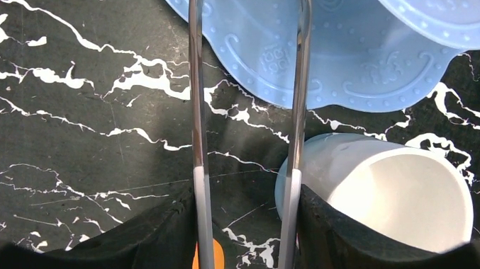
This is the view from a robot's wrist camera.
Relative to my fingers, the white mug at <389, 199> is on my right.
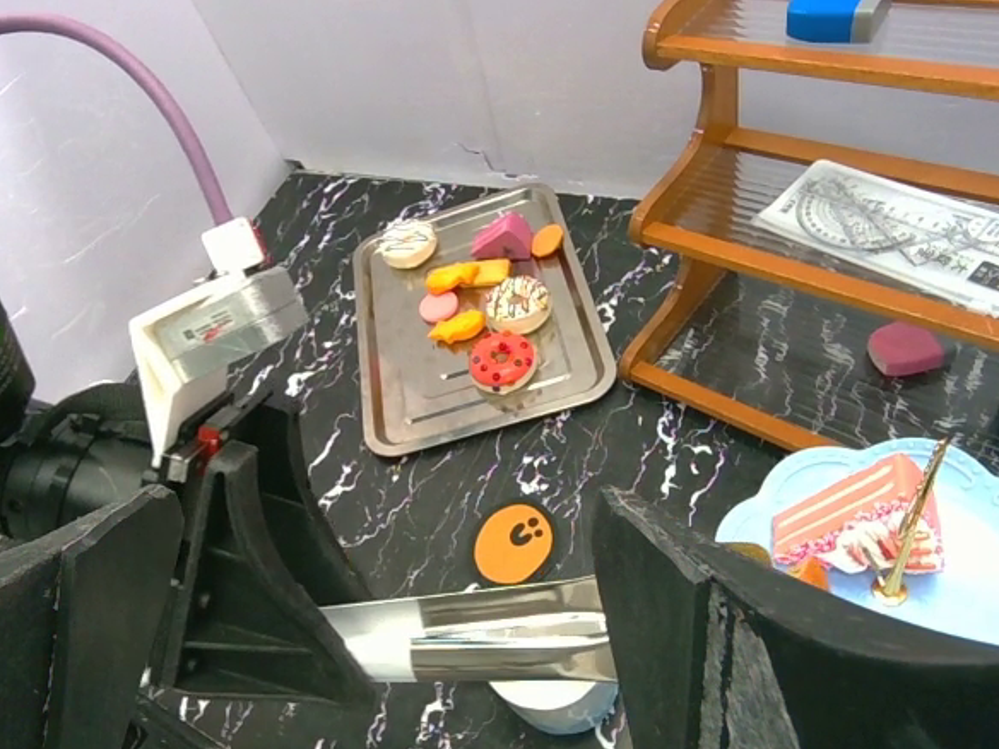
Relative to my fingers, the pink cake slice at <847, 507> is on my right.
